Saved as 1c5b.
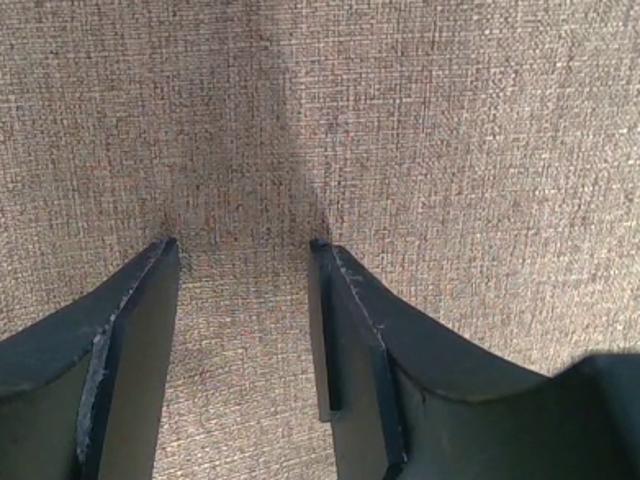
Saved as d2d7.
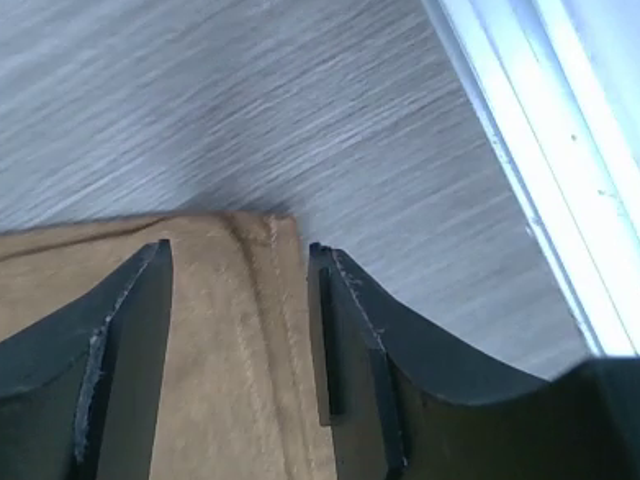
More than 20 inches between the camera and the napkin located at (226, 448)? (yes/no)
no
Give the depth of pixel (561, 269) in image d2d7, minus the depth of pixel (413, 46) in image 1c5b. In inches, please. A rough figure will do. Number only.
4
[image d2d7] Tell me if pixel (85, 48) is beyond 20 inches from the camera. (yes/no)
no
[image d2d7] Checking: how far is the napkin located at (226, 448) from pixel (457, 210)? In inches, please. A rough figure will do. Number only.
5
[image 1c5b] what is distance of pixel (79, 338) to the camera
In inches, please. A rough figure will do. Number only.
3
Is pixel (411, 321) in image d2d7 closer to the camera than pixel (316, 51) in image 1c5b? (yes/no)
yes
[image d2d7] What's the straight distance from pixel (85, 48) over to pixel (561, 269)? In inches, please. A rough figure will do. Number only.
7
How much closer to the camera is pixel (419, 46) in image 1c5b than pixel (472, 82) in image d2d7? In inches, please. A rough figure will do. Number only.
3
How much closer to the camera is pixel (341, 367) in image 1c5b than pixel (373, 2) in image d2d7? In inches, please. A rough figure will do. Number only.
4
